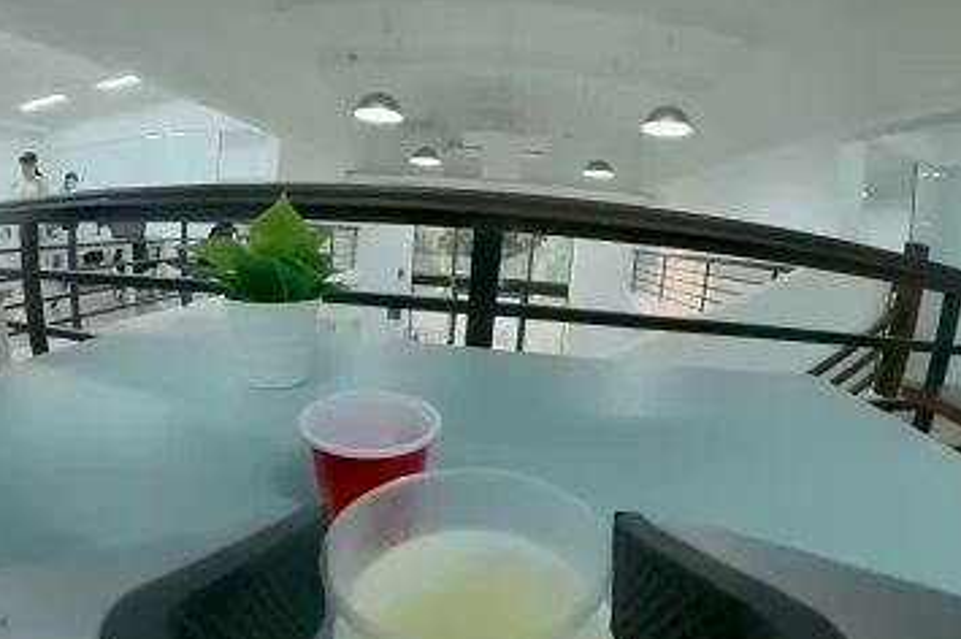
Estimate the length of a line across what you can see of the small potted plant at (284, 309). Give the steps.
Real size ≈ 17.0 cm
Opposite edges: (251, 225), (308, 369)
Apparent size = √((308 - 251)² + (369 - 225)²) = 155 px
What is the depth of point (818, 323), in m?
2.173
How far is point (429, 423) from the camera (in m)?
0.221
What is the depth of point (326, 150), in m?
6.347
